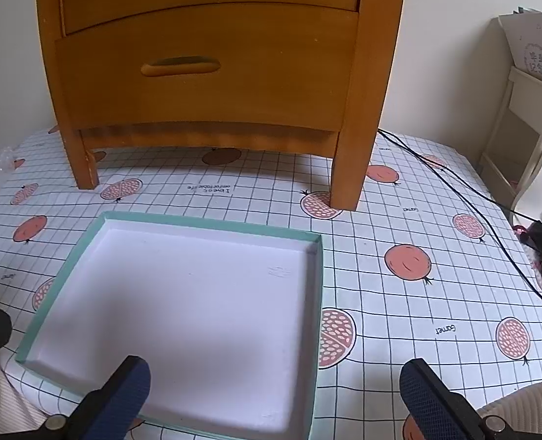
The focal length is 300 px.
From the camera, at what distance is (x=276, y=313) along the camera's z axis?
295 millimetres

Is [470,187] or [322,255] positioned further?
[470,187]

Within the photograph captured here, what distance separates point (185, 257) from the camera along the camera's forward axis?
34.9 centimetres

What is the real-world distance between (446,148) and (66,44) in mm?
780

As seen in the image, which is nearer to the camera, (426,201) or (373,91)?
(373,91)

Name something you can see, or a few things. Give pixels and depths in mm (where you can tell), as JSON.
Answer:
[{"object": "wooden nightstand", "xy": [218, 48], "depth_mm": 294}, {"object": "black cable", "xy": [469, 184]}, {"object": "shallow white tray", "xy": [191, 424], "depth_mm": 205}, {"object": "grid-patterned cloth", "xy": [414, 307], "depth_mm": 298}]

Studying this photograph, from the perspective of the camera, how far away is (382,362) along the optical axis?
249 mm

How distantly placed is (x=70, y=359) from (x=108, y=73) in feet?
1.126

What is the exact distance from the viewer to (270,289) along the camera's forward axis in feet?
1.047

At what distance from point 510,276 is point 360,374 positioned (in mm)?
275

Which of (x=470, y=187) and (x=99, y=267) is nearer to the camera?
(x=99, y=267)

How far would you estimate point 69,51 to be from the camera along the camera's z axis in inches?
11.46

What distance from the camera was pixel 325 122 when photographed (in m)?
0.342

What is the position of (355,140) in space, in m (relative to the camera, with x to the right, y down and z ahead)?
(0.103, -0.100, 0.354)

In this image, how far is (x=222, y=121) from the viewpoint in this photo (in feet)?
1.173

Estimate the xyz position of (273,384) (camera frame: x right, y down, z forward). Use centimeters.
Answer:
(0.3, 14.3, 23.7)

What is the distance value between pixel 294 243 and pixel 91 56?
1.196 ft

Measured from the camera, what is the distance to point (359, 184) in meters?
0.397
